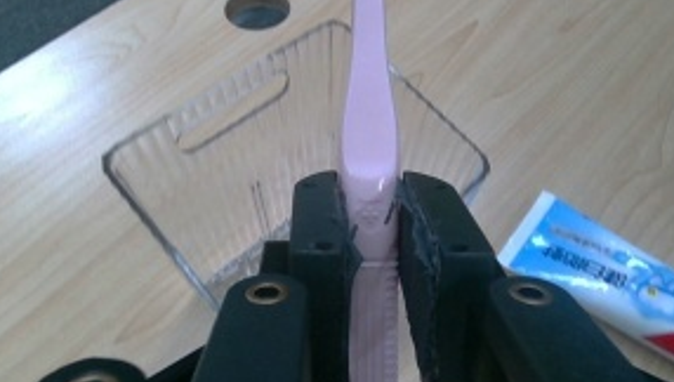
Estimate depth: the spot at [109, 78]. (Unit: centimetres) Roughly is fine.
35 centimetres
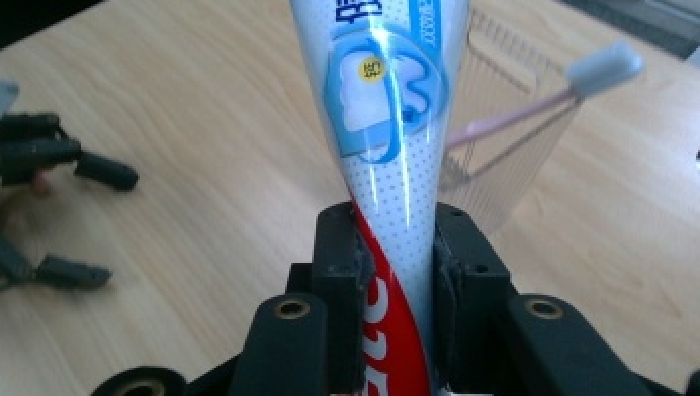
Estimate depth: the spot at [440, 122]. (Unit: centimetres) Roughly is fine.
9 centimetres
